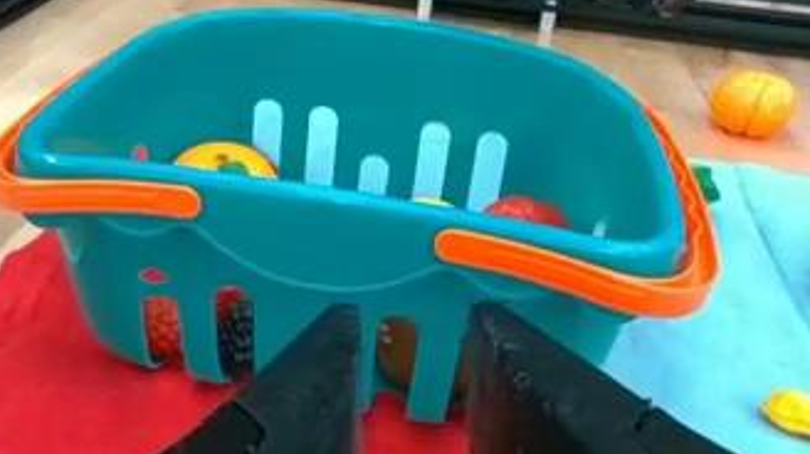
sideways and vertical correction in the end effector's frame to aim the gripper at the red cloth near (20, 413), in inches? The sideways and vertical offset from the gripper's axis to the red cloth near (20, 413) is 4.9 inches left and 4.3 inches down.
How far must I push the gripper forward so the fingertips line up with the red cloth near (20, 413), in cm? Counting only the direction the gripper points, the red cloth near (20, 413) is ahead of the jaw tips by 14.0 centimeters.
